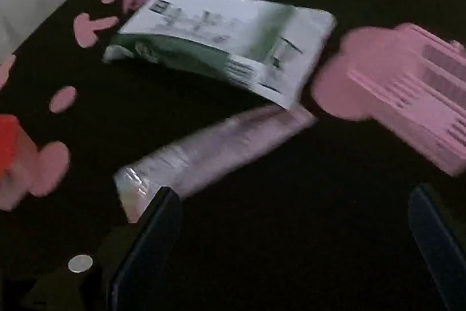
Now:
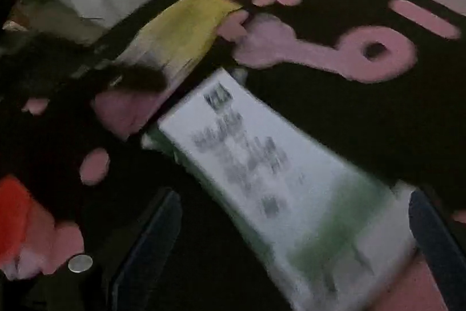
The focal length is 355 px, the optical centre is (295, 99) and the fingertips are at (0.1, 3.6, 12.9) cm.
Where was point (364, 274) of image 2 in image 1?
[297, 54]
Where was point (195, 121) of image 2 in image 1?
[146, 22]
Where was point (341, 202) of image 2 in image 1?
[267, 17]
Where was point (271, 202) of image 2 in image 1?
[218, 37]
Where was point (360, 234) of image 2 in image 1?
[285, 31]
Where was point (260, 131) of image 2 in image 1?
[197, 10]
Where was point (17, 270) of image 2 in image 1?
[8, 191]
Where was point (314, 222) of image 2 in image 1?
[251, 35]
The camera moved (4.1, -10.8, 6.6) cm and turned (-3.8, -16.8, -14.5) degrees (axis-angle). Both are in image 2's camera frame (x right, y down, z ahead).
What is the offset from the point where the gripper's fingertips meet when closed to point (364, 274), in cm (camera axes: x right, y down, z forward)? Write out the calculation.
Same point in image 1: (297, 54)
Lens distortion: too large to triangulate
Depth ≈ 13.8 cm
Right of the camera ≈ 3.0 cm
Down from the camera ≈ 7.5 cm
From the fingertips = (right, down, depth) - fingertips = (3.0, 7.5, 13.8) - (0.1, 3.6, 12.9) = (2.9, 3.9, 0.9) cm
Between the fingers? no
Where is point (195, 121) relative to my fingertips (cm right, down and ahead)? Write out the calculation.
Same point in image 1: (146, 22)
Lens distortion: too large to triangulate
Depth ≈ 19.9 cm
Right of the camera ≈ -5.8 cm
Down from the camera ≈ 1.3 cm
From the fingertips = (right, down, depth) - fingertips = (-5.8, 1.3, 19.9) - (0.1, 3.6, 12.9) = (-5.9, -2.3, 7.0) cm
Between the fingers? no
